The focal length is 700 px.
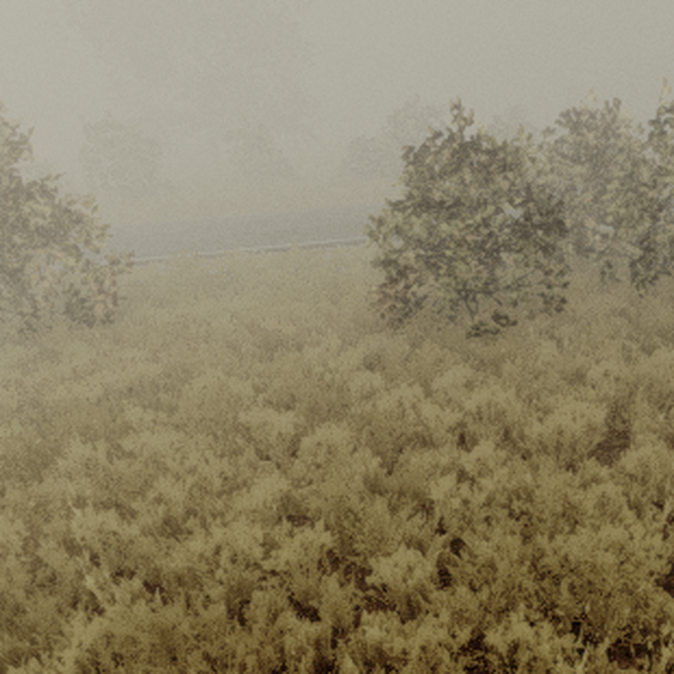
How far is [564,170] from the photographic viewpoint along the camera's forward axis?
12976 millimetres

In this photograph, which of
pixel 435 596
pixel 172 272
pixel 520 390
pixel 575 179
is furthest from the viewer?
pixel 172 272

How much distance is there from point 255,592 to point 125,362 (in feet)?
19.7

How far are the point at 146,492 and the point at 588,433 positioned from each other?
14.7 feet

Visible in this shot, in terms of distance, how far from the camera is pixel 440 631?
390 centimetres

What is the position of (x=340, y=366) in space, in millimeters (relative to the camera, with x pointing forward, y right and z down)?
(9233, 90, 430)

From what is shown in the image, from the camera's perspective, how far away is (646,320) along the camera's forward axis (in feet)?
30.8

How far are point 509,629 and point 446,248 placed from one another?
269 inches

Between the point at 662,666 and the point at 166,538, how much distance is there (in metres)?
4.29

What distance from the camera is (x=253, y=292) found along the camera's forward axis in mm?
13374

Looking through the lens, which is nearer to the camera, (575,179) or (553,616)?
(553,616)

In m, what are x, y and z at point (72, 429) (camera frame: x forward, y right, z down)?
(7.53, -2.70, 1.01)

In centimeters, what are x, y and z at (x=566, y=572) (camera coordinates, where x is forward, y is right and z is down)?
(434, 155, 158)

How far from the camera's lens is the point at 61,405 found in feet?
27.9

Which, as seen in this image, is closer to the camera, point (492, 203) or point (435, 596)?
point (435, 596)

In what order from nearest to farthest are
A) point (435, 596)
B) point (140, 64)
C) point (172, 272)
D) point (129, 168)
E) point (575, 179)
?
1. point (435, 596)
2. point (575, 179)
3. point (172, 272)
4. point (129, 168)
5. point (140, 64)

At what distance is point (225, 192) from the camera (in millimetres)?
32752

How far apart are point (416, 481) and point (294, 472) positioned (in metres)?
1.30

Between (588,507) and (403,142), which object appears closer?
(588,507)

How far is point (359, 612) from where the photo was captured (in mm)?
4956

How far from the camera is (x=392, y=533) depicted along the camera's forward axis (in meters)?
5.24

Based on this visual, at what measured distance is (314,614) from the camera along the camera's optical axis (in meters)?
5.00
